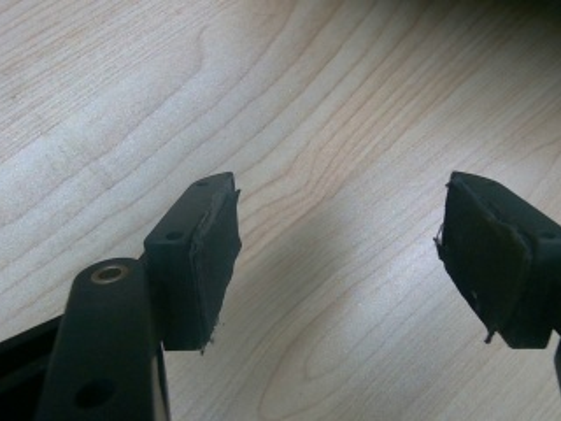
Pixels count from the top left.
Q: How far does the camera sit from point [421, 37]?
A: 161 mm.
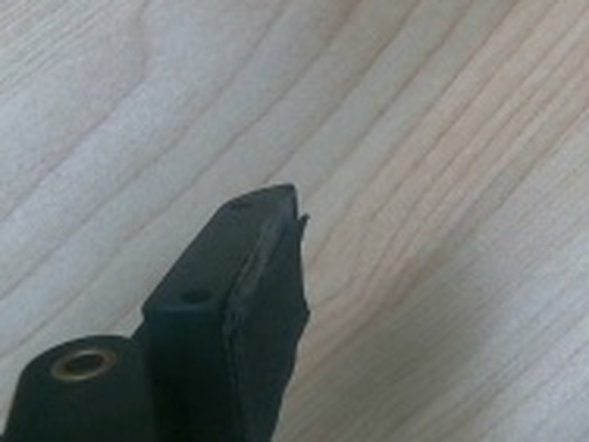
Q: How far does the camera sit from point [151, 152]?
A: 154 mm.
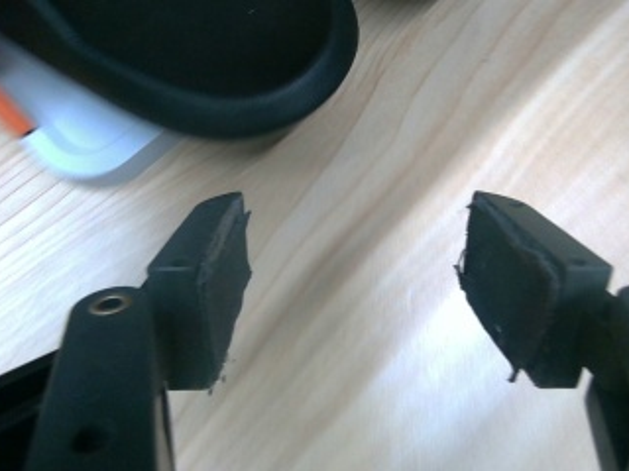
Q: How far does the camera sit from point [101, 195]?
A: 159 mm.
